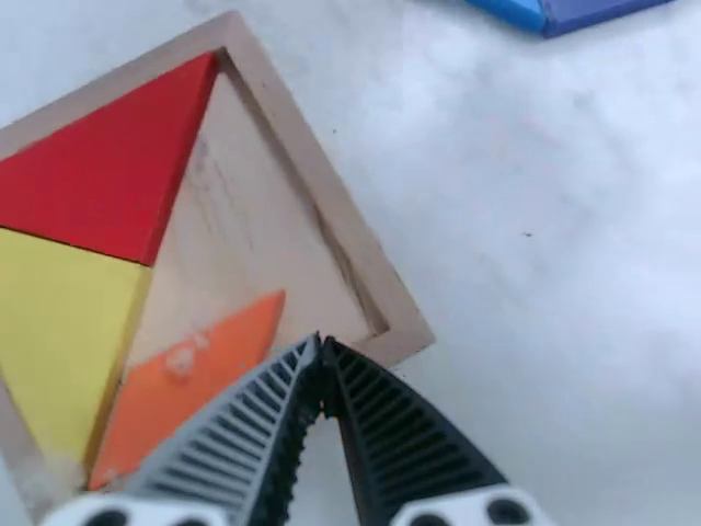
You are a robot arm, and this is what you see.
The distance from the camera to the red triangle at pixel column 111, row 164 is 0.148 m.
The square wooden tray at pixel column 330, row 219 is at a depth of 0.147 m.
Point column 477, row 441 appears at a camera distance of 0.144 m.
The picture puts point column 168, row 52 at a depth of 0.158 m.
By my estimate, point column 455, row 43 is 0.161 m from the camera.
